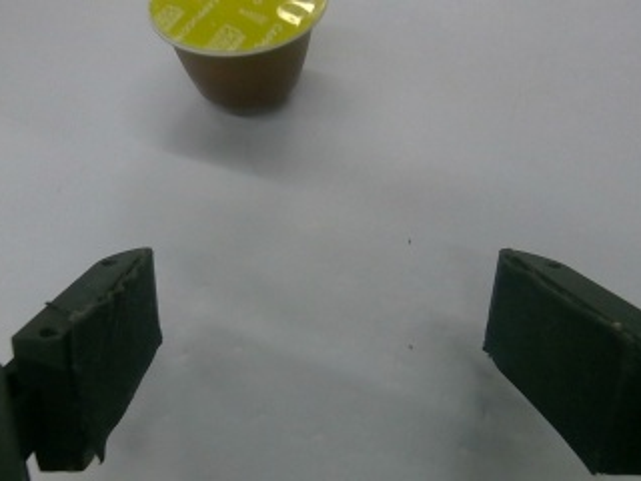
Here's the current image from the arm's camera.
Query: Depth-wise, the spot at pixel 165,153 or the capsule at 241,45: which comes first? Format: JSON
Result: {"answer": "capsule at 241,45"}
Query: Depth-wise, the spot at pixel 443,241 or the spot at pixel 405,455: which comes first? Format: JSON
Result: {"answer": "spot at pixel 405,455"}
Query: Depth-wise, the spot at pixel 43,271 or the spot at pixel 639,461: which comes first? Format: JSON
Result: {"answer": "spot at pixel 639,461"}
Query: Depth-wise, the spot at pixel 471,117 or the spot at pixel 425,437: which comes first? Format: JSON
Result: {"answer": "spot at pixel 425,437"}
Query: For the log: distance between the capsule at 241,45 and the spot at pixel 471,117? I need it in millimetres. Format: JSON
Result: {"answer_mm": 85}
